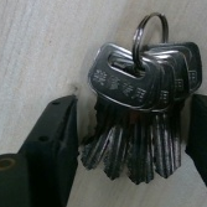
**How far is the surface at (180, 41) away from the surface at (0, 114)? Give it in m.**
~0.078 m

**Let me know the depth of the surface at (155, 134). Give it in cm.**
~8.8 cm

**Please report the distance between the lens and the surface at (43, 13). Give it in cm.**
~10.2 cm

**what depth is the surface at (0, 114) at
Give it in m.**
~0.112 m

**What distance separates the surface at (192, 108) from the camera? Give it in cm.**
~8.8 cm

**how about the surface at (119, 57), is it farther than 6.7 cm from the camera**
Yes

